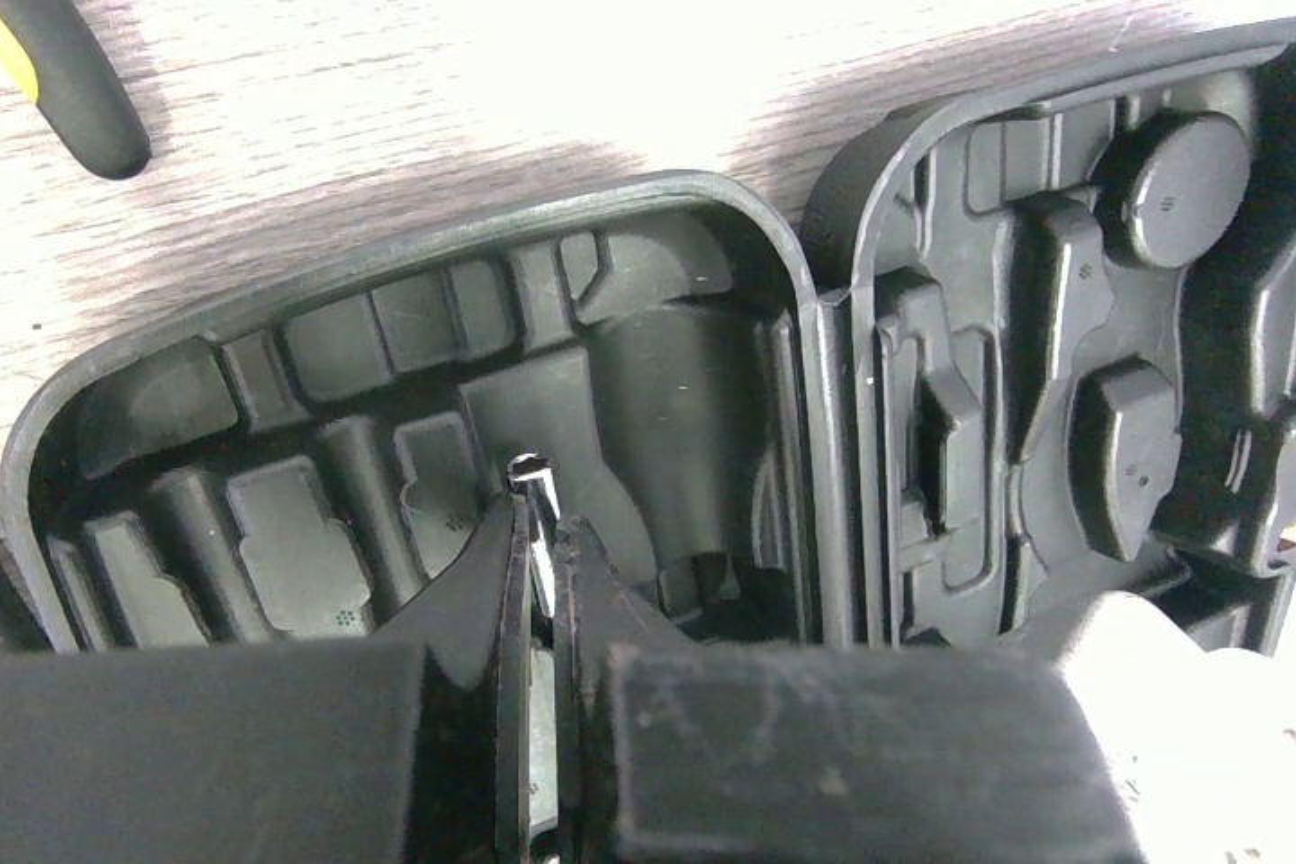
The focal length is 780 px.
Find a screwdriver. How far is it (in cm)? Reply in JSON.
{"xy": [71, 85], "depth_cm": 11.5}
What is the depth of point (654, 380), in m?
0.153
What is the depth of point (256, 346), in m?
0.126
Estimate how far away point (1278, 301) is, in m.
0.193
